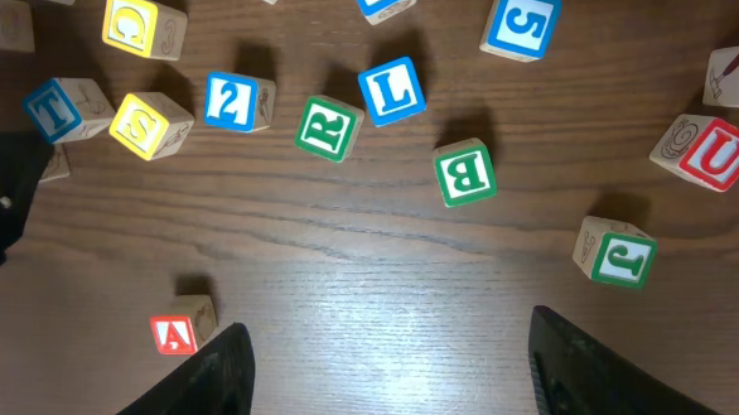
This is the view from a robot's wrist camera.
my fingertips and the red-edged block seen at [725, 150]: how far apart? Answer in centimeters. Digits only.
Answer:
22.2
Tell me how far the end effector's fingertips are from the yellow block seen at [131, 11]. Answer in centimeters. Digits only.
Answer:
23.3
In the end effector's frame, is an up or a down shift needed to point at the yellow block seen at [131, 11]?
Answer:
up
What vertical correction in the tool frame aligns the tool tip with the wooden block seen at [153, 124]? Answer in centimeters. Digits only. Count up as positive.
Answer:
+1.1
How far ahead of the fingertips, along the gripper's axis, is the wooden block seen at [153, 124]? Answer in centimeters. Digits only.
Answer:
16.4
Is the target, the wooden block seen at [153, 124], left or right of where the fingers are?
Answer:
left
